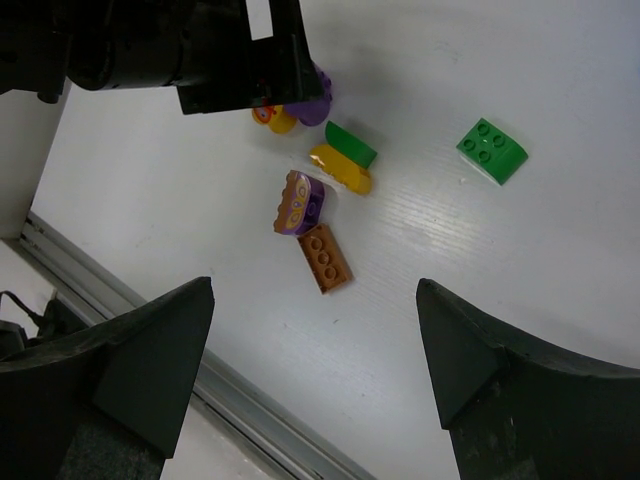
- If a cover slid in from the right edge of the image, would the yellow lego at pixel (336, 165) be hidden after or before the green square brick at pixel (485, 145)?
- after
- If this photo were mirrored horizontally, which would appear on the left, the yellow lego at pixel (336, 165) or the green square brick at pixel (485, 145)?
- the green square brick
